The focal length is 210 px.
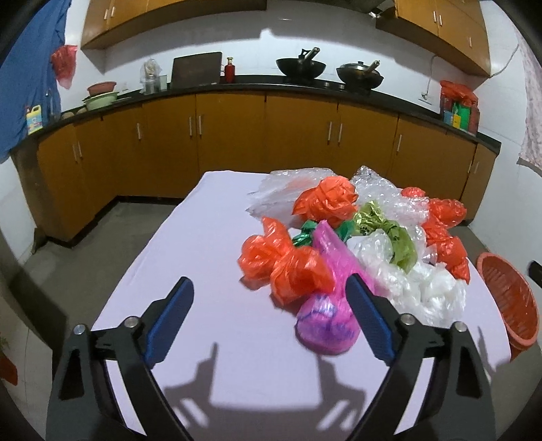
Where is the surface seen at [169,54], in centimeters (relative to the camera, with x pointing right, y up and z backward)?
(-83.5, 137.0, -115.4)

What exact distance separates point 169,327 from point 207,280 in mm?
167

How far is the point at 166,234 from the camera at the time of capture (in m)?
0.295

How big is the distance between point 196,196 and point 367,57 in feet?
5.523

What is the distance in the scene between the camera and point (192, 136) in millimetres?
1049

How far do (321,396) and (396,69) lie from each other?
197.1 cm

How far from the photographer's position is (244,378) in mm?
144

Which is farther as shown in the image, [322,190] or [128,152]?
[128,152]

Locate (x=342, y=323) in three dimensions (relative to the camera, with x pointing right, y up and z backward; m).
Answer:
(0.057, -0.081, -0.144)

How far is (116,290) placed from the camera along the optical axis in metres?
0.200

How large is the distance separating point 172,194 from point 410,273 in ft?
4.462

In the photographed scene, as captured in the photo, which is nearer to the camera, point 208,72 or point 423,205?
point 423,205

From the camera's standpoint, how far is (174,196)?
4.188 feet

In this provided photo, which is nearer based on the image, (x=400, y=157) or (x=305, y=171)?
(x=305, y=171)

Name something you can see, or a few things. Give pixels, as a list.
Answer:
- trash bags [356,244]

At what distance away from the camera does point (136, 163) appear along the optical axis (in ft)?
3.729

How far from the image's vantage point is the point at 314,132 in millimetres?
1020

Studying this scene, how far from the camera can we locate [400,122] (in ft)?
3.030
